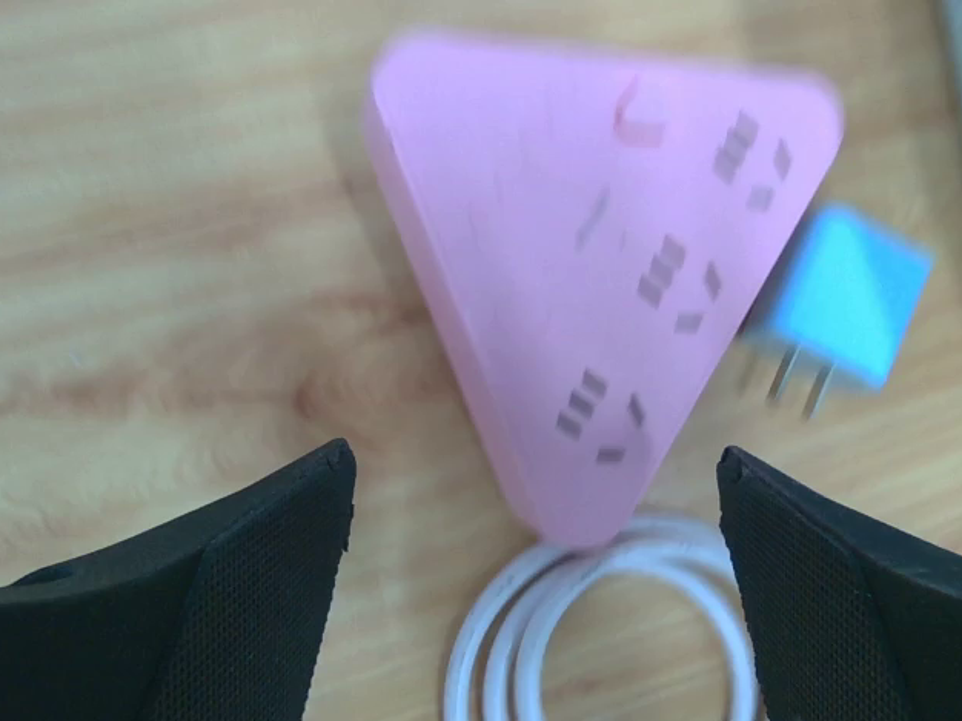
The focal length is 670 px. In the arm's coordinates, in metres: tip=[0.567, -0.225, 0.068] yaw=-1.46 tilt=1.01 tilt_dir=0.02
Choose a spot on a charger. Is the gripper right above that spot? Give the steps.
Charger: at (833, 308)
Going straight down, the gripper lands at: (522, 458)
Gap right in the picture: about 0.092 m
Gap up in the picture: about 0.045 m
Picture right, in the arm's axes = (cos(yaw), sin(yaw)) = (cos(-1.46), sin(-1.46)) = (0.111, -0.994)
Picture up, in the arm's axes = (-sin(yaw), cos(yaw)) = (0.994, 0.111)
Move = gap right * picture right + gap up * picture up = 0.092 * (0.111, -0.994) + 0.045 * (0.994, 0.111) = (0.055, -0.086) m
New position = tip + move = (0.567, -0.225) + (0.055, -0.086) = (0.622, -0.311) m
Distance to move = sqrt(0.055^2 + (-0.086)^2) = 0.102 m
Lined up (within 0.02 m)? 0.102 >= 0.02, so no
